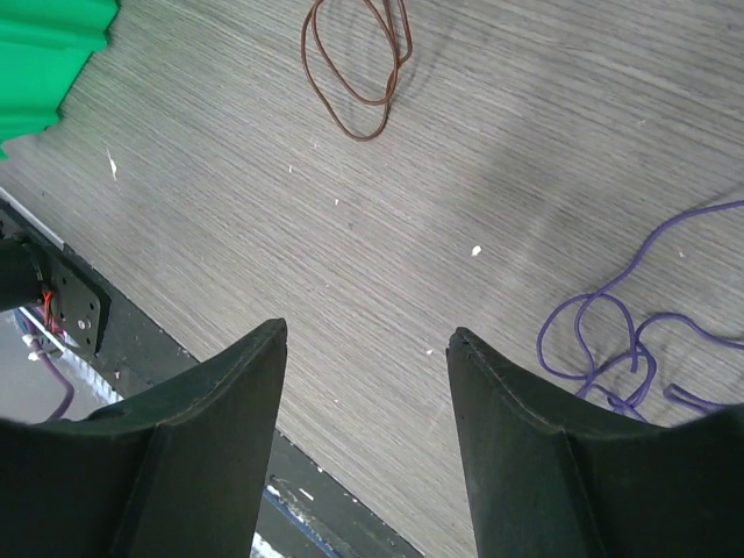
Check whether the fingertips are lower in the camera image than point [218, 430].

no

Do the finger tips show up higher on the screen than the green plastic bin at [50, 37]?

no

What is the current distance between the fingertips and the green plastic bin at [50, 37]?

0.276 m

